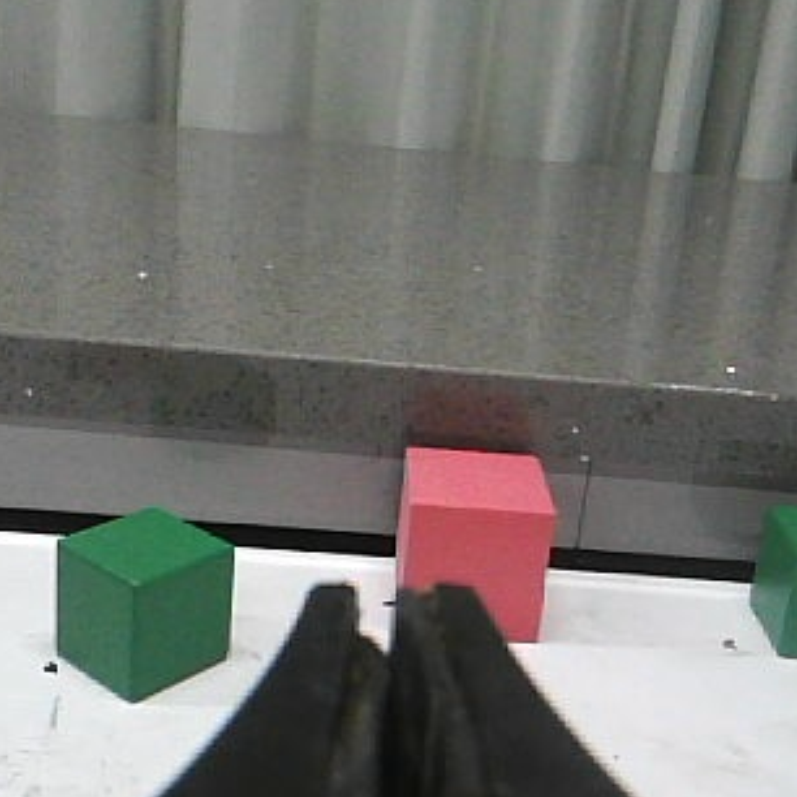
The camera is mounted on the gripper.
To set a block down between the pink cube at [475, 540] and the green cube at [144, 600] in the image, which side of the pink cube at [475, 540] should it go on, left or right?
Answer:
Left
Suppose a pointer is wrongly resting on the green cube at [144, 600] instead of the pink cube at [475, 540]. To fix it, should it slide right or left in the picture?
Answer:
Right
